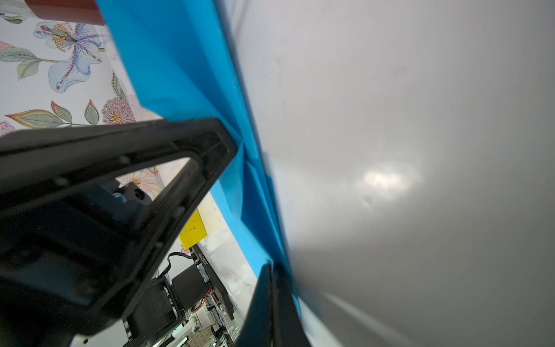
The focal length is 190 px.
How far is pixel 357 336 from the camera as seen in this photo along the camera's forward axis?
0.065 meters

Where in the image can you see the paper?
(186,75)

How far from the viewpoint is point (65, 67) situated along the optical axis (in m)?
0.464

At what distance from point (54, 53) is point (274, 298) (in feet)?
2.283

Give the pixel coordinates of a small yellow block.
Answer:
[194, 230]

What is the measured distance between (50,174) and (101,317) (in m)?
0.052

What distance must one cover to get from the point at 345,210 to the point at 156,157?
0.193 ft

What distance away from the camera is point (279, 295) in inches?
2.82

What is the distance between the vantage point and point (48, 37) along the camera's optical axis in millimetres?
443

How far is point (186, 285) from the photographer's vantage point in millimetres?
373

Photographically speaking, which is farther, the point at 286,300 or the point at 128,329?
the point at 128,329

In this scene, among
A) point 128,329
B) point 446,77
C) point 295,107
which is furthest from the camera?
point 128,329

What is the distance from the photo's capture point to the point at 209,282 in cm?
37.7

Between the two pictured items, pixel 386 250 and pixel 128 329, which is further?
pixel 128 329

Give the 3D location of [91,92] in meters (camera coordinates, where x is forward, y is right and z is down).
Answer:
(0.498, -0.462, -0.174)

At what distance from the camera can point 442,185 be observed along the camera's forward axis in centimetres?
3.0

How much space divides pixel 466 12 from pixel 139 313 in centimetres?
44.3

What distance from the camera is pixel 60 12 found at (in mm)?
223

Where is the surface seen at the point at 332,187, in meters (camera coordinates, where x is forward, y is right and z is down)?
(0.049, 0.016, 0.005)
